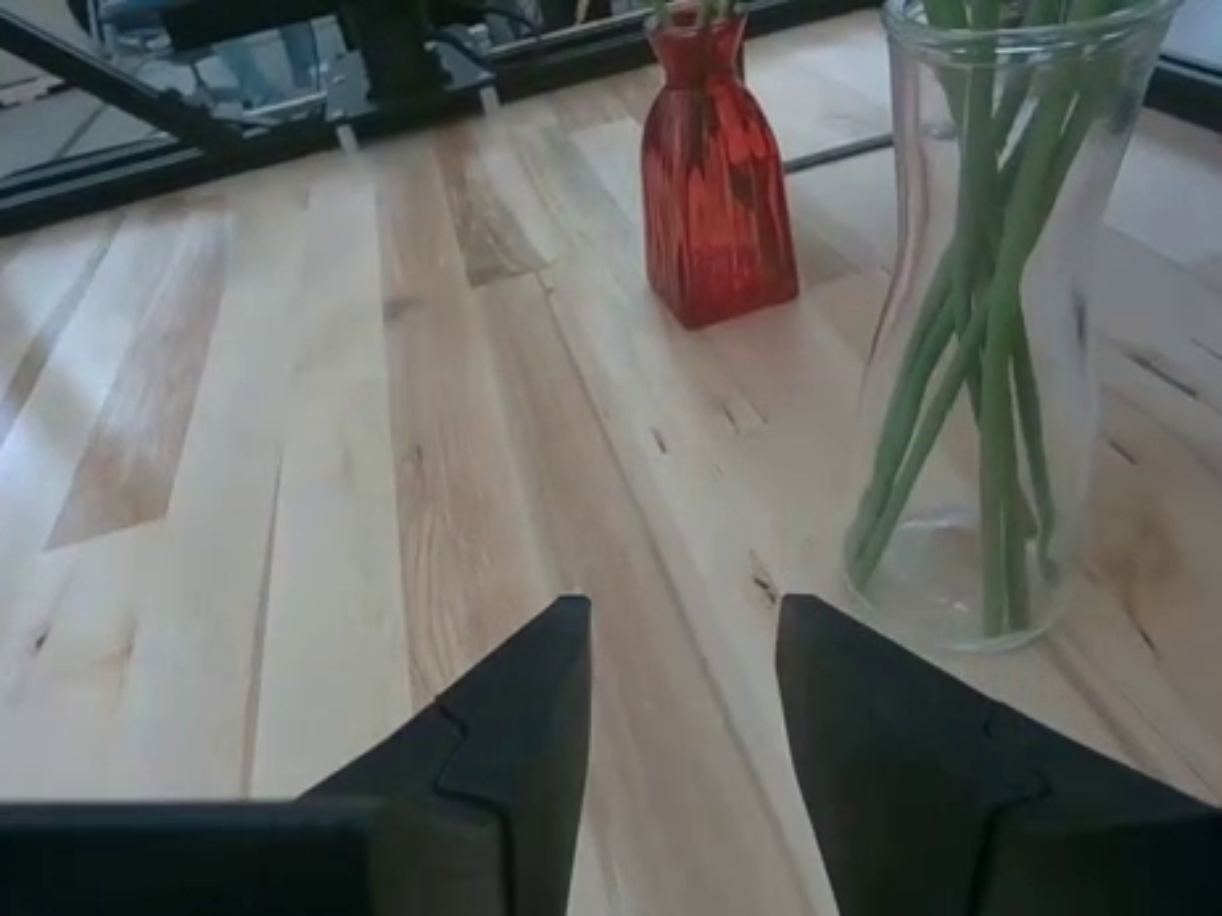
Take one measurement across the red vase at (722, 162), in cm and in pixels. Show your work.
True span ~ 5.4 cm
Endpoints: (641, 174), (777, 154)
Apparent span = sqrt((777 - 641)**2 + (174 - 154)**2) = 137 px
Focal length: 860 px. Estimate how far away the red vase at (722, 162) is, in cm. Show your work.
Distance from the camera = focal length * true span / apparent span = 860 * 5.4 / 137 = 33.9 cm
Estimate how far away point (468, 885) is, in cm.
4.8
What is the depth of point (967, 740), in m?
0.068
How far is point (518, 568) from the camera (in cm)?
26.6
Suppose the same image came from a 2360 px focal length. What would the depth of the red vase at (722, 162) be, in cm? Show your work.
Distance from the camera = focal length * true span / apparent span = 2360 * 5.4 / 137 = 93.0 cm
